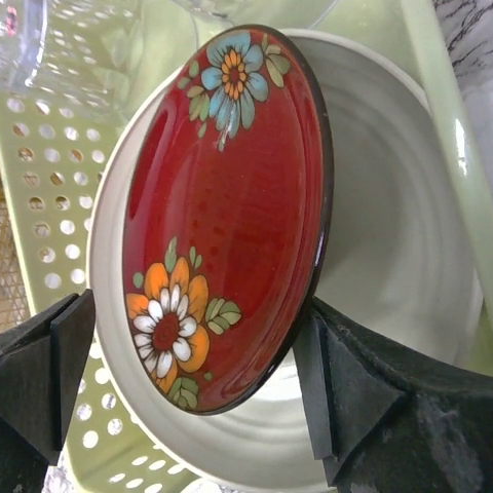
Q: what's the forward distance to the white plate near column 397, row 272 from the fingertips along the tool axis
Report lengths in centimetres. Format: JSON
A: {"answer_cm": 2.0}
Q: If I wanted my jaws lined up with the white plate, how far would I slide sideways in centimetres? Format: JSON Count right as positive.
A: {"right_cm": 8.6}
